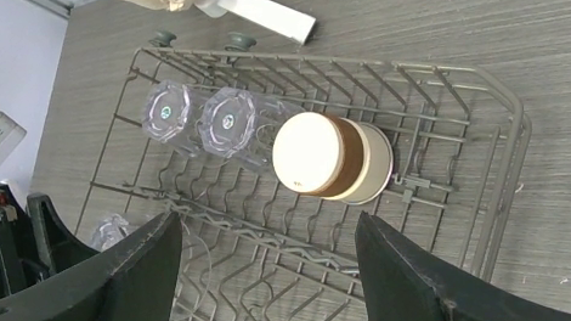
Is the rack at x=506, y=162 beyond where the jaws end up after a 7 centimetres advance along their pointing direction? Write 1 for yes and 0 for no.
1

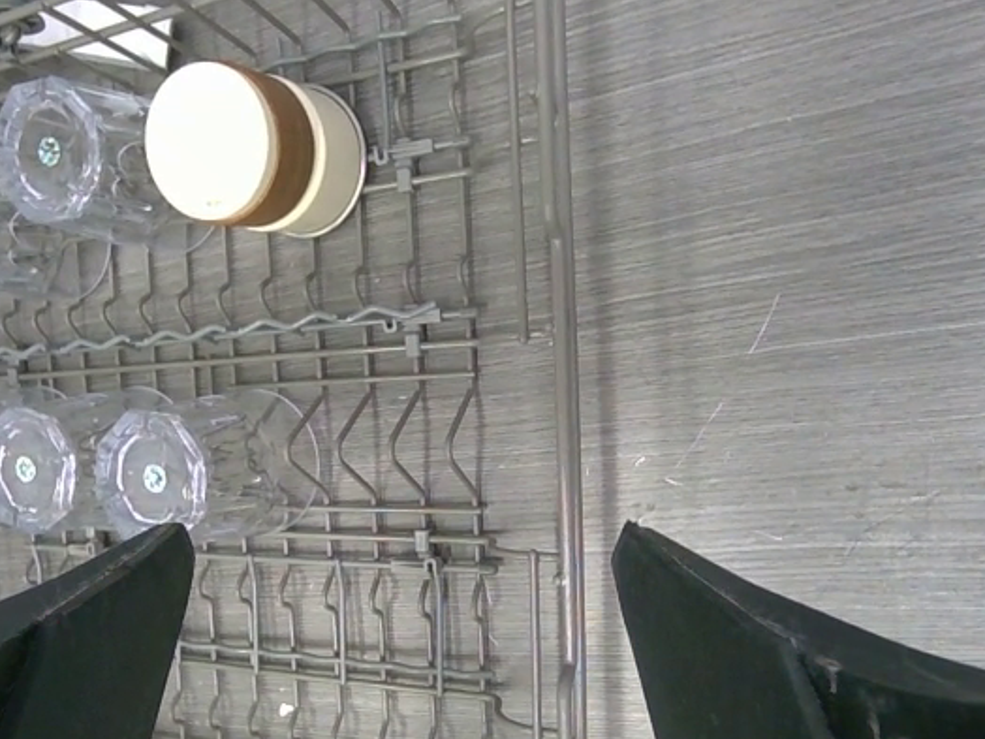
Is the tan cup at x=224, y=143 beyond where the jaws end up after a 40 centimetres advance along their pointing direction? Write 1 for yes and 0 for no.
0

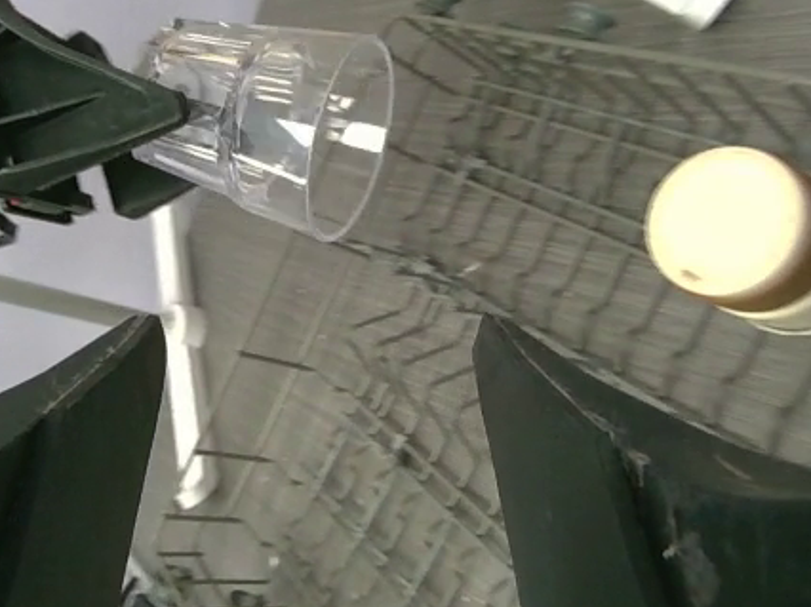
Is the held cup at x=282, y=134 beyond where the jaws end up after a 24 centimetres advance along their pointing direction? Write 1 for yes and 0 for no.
0

